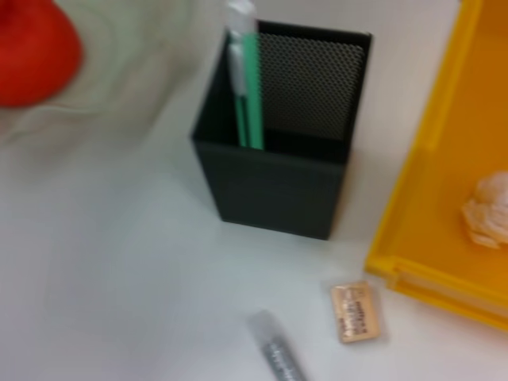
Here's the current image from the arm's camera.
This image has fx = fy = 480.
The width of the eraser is 2.2 cm.
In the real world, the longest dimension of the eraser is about 3.1 cm.
